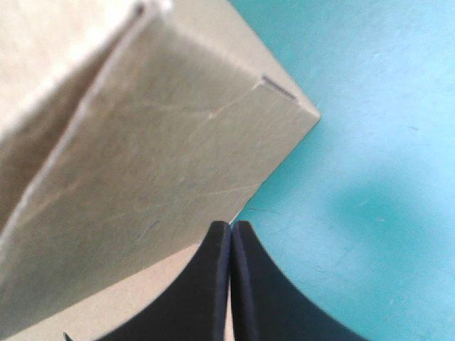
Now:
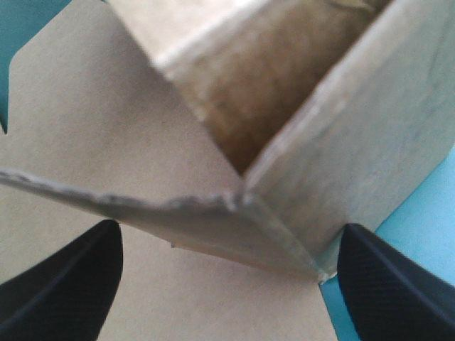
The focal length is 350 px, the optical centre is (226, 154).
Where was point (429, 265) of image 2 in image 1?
[299, 232]
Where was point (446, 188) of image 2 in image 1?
[319, 168]
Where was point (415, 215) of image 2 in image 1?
[292, 191]
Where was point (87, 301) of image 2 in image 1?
on the gripper
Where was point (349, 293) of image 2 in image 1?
on the gripper
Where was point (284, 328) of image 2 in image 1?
hidden
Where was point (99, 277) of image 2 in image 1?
on the gripper
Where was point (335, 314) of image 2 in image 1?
hidden
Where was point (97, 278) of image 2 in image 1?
on the gripper
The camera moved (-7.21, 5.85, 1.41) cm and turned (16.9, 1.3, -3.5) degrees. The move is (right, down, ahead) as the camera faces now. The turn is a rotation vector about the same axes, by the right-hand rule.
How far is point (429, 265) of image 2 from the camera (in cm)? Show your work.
Same point in image 1: (299, 232)
Lens distortion: small
With the camera's turn undone = (299, 232) rotated by (-16.9, -1.3, 3.5) degrees = (290, 356)
Shift in x = 290 - 429 = -139 px
Pixels from centre = 290 - 226 = 64 px
Depth = (focal length * move right - pixels from centre * move ahead) / shift = (350 * (-7.21) - 64 * 1.41) / (-139) = (-2523.5 - 90.24) / (-139) = -2613.74 / (-139) = 18.8 cm
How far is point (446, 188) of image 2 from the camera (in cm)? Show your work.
Same point in image 1: (319, 168)
Lens distortion: small
With the camera's turn undone = (319, 168) rotated by (-16.9, -1.3, 3.5) degrees = (311, 281)
Shift in x = 311 - 446 = -135 px
Pixels from centre = 311 - 226 = 85 px
Depth = (focal length * move right - pixels from centre * move ahead) / shift = (350 * (-7.21) - 85 * 1.41) / (-135) = (-2523.5 - 119.85) / (-135) = -2643.35 / (-135) = 19.6 cm
